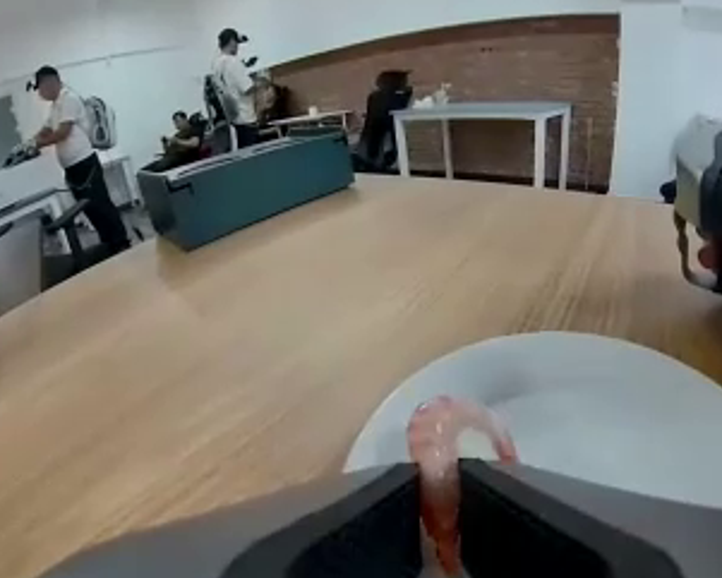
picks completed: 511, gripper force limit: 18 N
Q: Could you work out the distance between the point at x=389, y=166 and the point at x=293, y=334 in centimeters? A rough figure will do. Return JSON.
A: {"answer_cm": 306}
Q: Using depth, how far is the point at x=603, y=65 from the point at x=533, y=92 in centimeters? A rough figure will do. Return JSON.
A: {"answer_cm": 60}
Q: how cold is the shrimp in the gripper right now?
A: Can't tell its temperature from a photo.
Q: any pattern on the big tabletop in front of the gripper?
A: Yes, it has a light wood-grain pattern with fine streaks.
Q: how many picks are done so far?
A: 511 picks are completed.
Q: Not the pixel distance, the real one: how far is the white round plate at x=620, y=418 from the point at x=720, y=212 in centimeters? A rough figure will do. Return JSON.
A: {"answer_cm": 9}
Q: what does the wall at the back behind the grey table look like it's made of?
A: It looks like brick.
